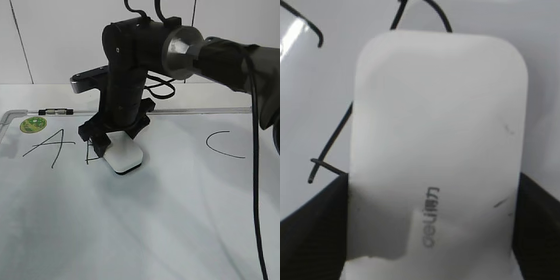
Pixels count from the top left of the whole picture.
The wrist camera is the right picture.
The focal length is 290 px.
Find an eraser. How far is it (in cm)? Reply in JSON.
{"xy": [437, 149], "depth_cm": 10.2}
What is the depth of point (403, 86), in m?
0.101
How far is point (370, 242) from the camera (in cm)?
10.5
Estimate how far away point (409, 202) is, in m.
0.103
